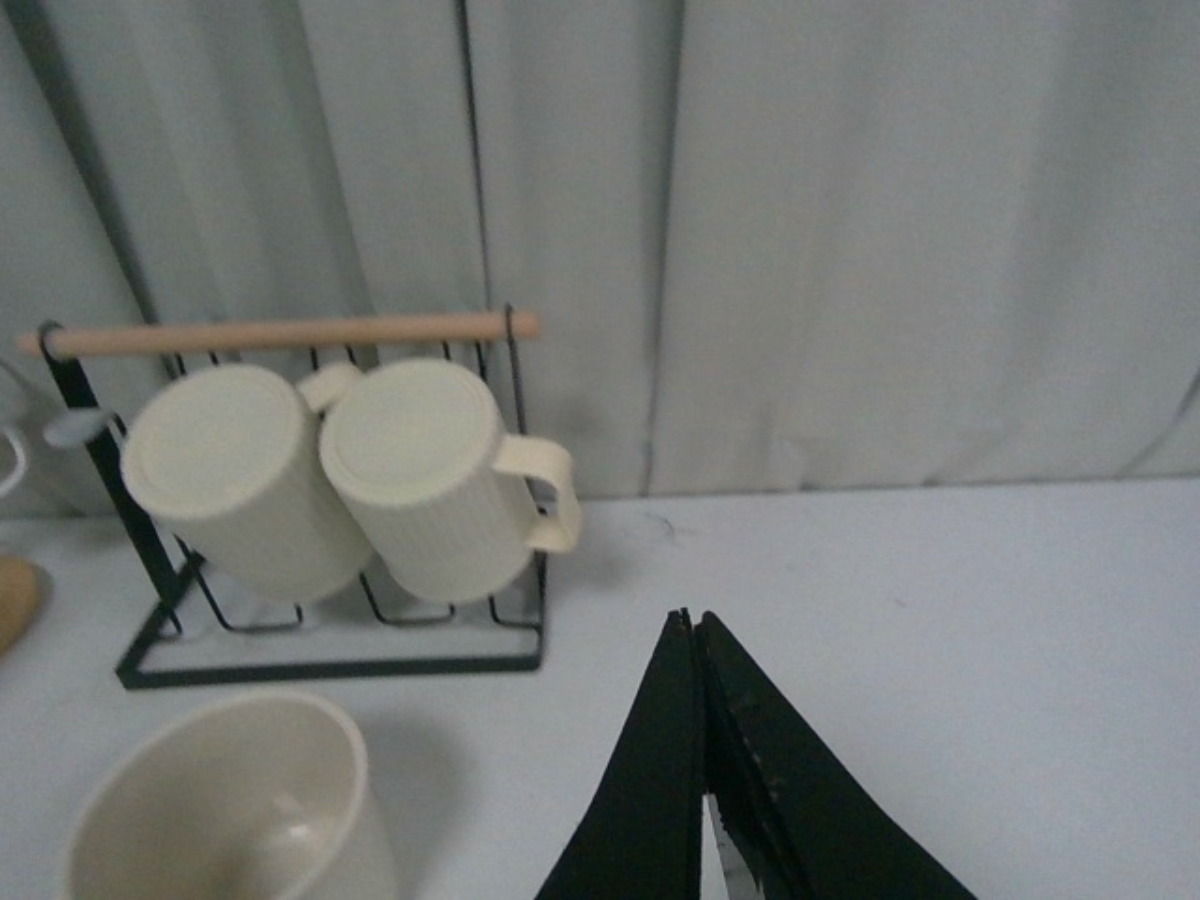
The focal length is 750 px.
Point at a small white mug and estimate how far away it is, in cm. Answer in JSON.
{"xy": [419, 454], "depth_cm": 29.9}
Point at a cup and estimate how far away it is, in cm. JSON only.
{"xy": [244, 805], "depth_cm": 30.0}
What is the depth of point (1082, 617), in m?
0.425
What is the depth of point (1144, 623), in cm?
42.1
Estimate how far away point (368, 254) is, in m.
0.388
